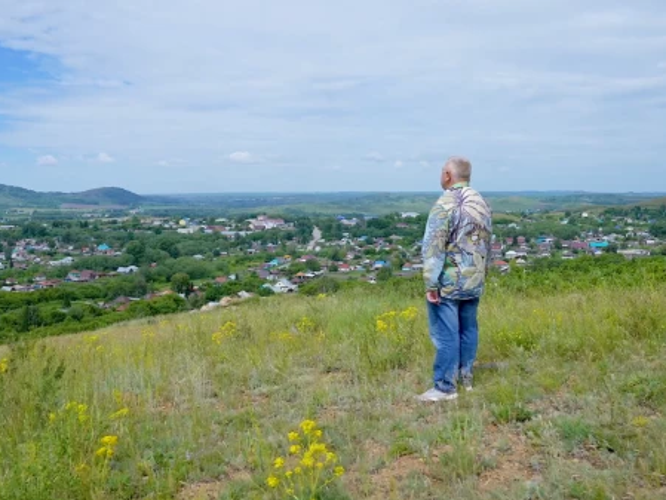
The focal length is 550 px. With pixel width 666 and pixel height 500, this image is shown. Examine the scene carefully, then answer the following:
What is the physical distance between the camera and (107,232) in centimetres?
6962

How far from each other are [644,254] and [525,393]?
18090 millimetres

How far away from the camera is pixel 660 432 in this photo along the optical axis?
3544mm

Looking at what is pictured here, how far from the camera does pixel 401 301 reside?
10.4 metres

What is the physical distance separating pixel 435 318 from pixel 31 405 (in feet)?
11.6

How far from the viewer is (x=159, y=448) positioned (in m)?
4.02

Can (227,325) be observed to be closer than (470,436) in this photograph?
No

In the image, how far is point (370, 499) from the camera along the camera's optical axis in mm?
3228

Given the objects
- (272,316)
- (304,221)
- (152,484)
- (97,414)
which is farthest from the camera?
(304,221)

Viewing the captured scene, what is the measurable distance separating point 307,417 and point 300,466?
1099mm

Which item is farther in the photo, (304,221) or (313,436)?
(304,221)

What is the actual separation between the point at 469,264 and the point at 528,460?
5.32 ft

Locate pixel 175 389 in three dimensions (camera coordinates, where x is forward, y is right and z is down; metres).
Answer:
(5.40, -1.56, 1.38)

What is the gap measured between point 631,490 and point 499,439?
889mm

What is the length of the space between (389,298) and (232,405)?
6568mm

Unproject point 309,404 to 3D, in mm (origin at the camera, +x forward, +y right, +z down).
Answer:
(4748, -207, 1335)

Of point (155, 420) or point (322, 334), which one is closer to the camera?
point (155, 420)

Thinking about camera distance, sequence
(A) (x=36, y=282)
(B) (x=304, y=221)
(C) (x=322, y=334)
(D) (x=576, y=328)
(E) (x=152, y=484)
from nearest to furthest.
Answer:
(E) (x=152, y=484) → (D) (x=576, y=328) → (C) (x=322, y=334) → (A) (x=36, y=282) → (B) (x=304, y=221)

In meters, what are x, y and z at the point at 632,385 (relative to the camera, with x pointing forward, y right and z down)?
(4.33, 2.31, 1.04)

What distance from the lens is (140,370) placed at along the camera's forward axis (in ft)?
19.7

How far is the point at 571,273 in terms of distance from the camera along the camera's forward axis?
13.4 meters

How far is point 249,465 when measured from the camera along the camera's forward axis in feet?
12.4

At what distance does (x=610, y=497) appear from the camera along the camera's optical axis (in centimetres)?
296
